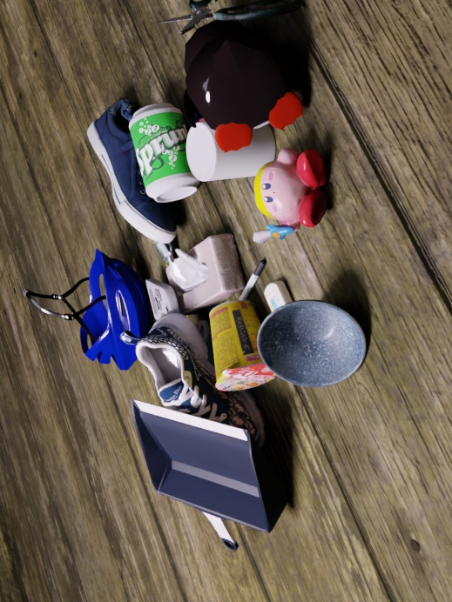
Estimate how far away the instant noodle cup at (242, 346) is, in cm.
117.3
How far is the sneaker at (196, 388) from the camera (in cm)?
121.9
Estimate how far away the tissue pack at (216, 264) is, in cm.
127.0
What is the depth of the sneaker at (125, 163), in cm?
134.7
